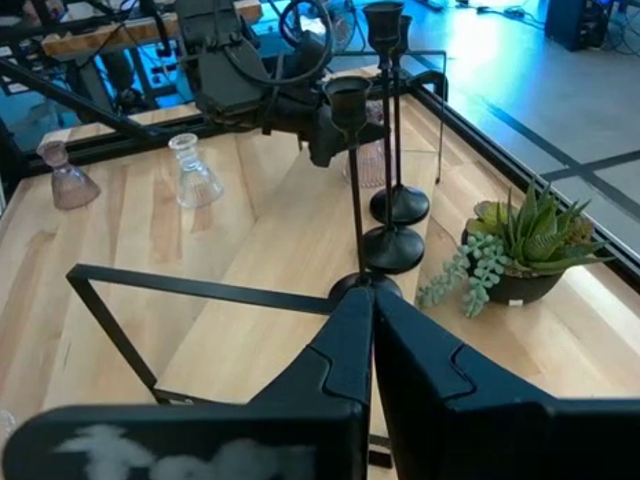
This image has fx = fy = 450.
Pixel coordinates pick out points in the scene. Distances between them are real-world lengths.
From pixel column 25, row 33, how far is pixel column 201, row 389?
170.5 cm
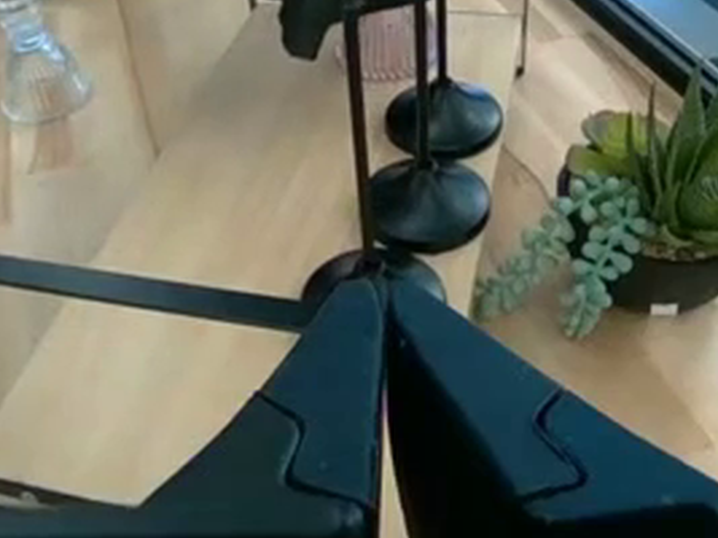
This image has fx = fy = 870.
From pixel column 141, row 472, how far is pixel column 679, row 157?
27.4 cm
